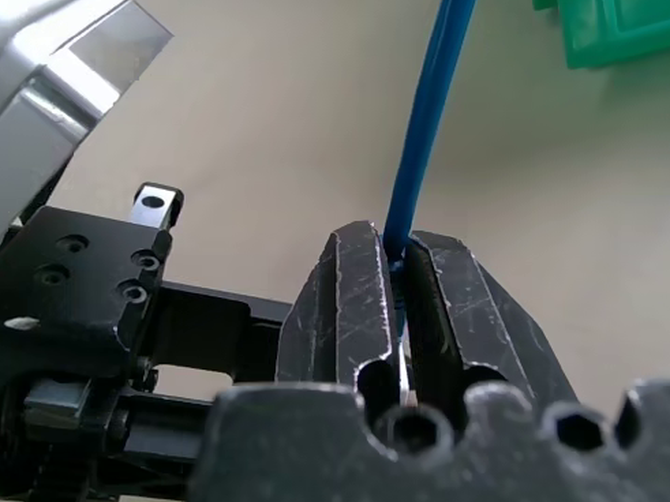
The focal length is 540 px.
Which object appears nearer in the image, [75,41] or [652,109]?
[75,41]

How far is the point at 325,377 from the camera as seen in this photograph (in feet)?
0.219

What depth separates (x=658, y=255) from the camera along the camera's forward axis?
0.473 ft

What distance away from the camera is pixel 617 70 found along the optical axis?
183 millimetres

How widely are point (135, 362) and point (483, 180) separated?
0.121m

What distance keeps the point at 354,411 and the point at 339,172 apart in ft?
0.498

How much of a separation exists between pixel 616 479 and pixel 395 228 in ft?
0.196

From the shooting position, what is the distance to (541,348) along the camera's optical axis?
7.2 centimetres

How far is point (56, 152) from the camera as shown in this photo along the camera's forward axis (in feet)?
0.252

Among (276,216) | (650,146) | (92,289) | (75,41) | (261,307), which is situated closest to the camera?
(75,41)

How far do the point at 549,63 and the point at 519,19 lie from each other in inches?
1.17

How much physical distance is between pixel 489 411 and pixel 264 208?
158mm

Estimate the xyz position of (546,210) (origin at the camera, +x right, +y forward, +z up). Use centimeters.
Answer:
(6.5, 16.4, 1.2)

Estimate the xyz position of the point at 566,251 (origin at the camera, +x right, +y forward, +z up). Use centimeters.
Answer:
(6.7, 15.4, 0.0)

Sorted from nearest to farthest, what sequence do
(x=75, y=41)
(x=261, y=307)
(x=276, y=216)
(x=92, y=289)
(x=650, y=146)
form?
(x=75, y=41), (x=92, y=289), (x=261, y=307), (x=650, y=146), (x=276, y=216)

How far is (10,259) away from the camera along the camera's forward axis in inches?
3.92

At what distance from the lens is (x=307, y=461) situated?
0.168ft

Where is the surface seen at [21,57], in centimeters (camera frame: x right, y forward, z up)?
(-4.0, 6.9, 2.5)

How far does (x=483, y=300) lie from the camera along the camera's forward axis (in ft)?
0.259

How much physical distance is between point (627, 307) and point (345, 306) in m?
0.098

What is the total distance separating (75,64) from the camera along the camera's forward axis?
0.075 m

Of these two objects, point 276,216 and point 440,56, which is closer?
point 440,56
